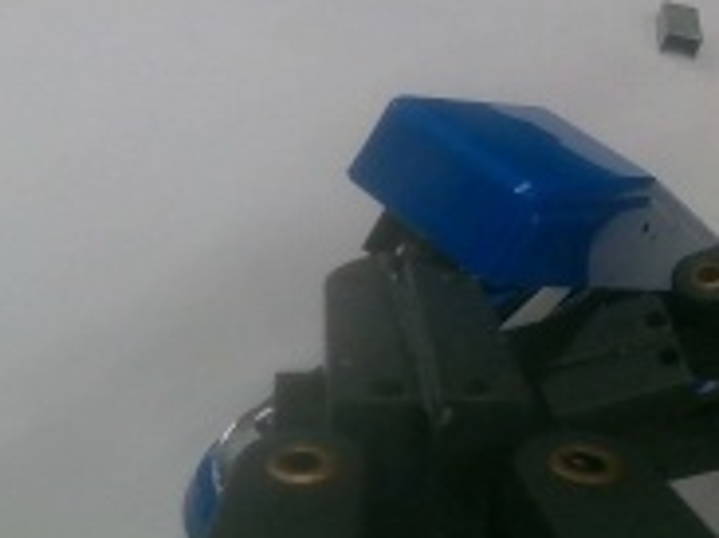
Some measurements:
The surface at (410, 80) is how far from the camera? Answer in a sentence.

Seen from the camera, the surface at (410, 80) lies at a depth of 27.6 centimeters.

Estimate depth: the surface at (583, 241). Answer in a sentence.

The camera is separated from the surface at (583, 241) by 10.9 centimeters.

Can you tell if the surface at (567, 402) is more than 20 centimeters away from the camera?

Nope

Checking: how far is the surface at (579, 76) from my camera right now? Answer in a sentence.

The estimated depth of the surface at (579, 76) from the camera is 29.1 centimeters.

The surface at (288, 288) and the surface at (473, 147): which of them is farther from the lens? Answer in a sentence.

Looking at the surface at (288, 288) and the surface at (473, 147), the one further back is the surface at (288, 288).

